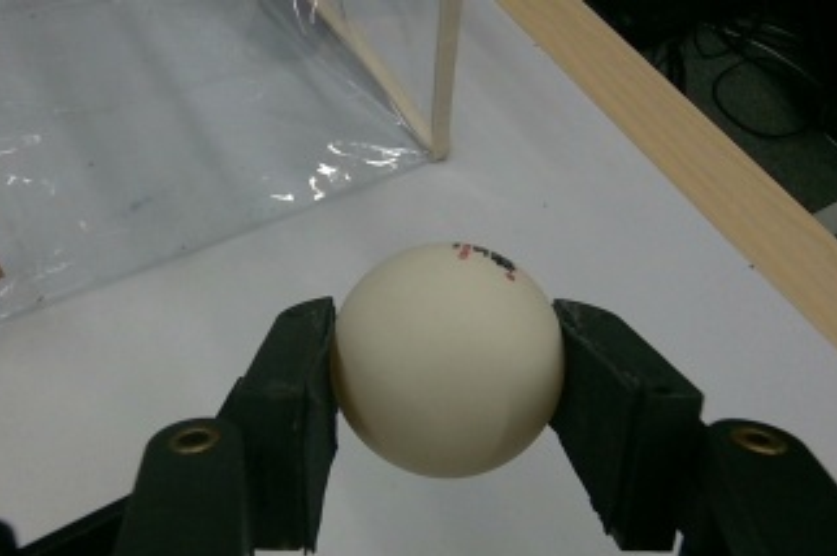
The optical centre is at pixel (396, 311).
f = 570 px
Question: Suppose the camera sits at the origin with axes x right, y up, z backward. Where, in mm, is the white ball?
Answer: 7, -7, -80

